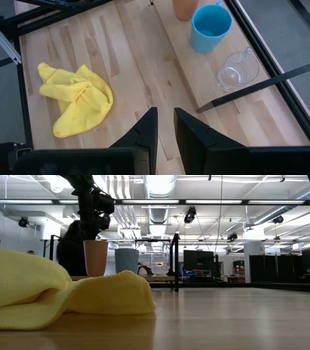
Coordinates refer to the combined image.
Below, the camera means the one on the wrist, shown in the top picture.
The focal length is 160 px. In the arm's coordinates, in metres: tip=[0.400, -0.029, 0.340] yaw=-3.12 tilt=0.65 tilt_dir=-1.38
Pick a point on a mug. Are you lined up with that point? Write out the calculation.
Mug: at (210, 26)
Going straight down, the gripper lands at: (173, 128)
Offset right in the picture: about 0.106 m
Offset up in the picture: about 0.264 m
Picture right, in the arm's axes = (cos(yaw), sin(yaw)) = (cos(-3.12), sin(-3.12)) = (-1.000, -0.022)
Picture up, in the arm's axes = (-sin(yaw), cos(yaw)) = (0.022, -1.000)
Move = offset right * picture right + offset up * picture up = 0.106 * (-1.000, -0.022) + 0.264 * (0.022, -1.000) = (-0.100, -0.266) m
Goal = tip + move = (0.400, -0.029) + (-0.100, -0.266) = (0.300, -0.295) m
Distance to move = sqrt((-0.100)^2 + (-0.266)^2) = 0.284 m
Lined up (within 0.02 m)? 0.284 >= 0.02, so no
